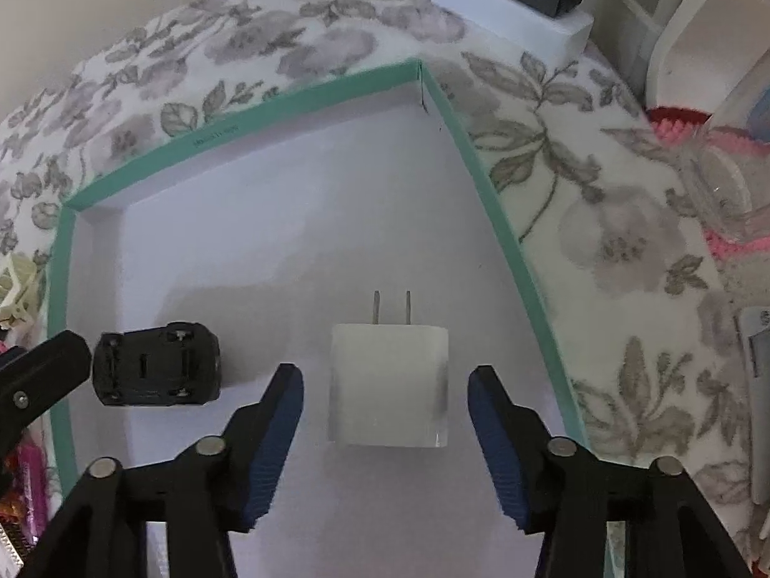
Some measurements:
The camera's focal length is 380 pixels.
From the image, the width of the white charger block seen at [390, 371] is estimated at 3.8 cm.
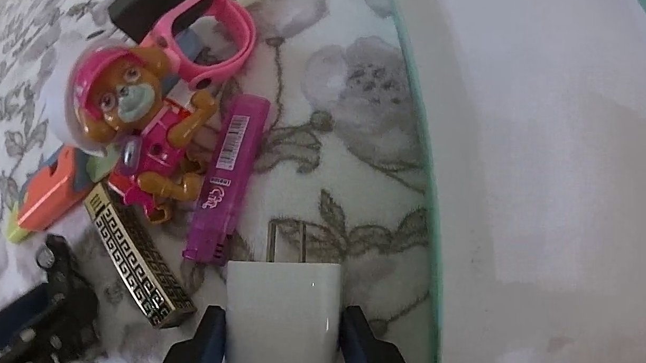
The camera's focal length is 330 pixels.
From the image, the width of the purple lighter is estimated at 1.8 cm.
